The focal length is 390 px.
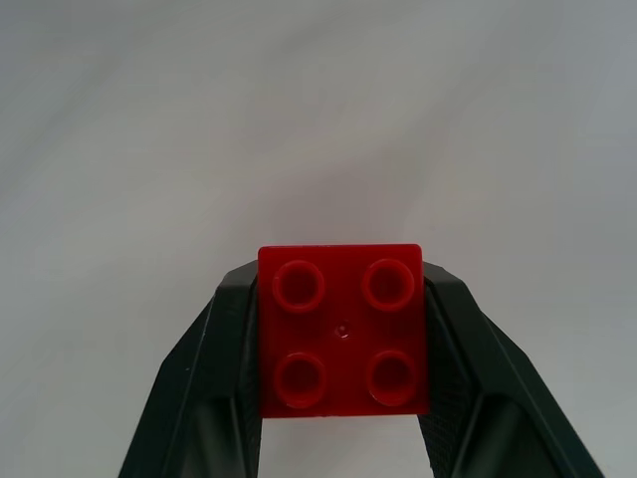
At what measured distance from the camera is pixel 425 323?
0.07 metres

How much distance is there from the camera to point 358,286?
0.07 meters

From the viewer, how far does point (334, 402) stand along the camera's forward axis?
72 mm

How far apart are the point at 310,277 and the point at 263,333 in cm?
1.4

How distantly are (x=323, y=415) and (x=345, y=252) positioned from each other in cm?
3.1

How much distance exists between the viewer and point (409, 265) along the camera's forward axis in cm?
7.5

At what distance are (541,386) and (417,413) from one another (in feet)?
0.07

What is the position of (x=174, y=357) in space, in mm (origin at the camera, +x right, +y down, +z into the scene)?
(-22, 19, 62)

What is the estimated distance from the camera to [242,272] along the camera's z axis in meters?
0.08

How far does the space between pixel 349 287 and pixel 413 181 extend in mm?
72

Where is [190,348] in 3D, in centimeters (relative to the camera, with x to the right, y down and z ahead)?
(-2.0, 1.8, 6.3)

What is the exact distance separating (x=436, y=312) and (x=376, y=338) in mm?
12

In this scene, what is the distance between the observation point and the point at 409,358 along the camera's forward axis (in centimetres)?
7.1

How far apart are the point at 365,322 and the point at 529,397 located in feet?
0.09

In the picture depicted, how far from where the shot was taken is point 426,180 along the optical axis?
0.14m

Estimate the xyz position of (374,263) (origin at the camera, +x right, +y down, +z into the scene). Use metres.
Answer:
(0.012, 0.005, 0.073)

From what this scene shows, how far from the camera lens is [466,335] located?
0.06 m

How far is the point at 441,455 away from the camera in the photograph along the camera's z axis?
70 mm
